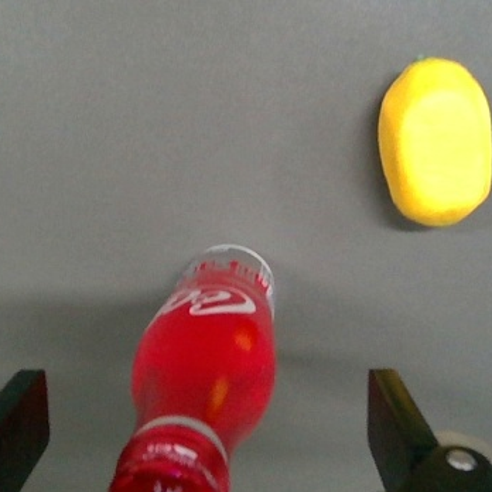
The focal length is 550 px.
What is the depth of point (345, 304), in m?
0.303
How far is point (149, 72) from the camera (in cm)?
29.5
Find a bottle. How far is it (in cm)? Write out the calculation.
Location: (205, 361)
Edges: (132, 380), (266, 407)
Size in pixels = √((266 − 132)² + (407 − 380)²) = 137 px
True size ≈ 4.5 cm
Depth = focal length × true size / size in pixels = 550 × 4.5 / 137 = 18.1 cm
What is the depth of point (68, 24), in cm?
29.4
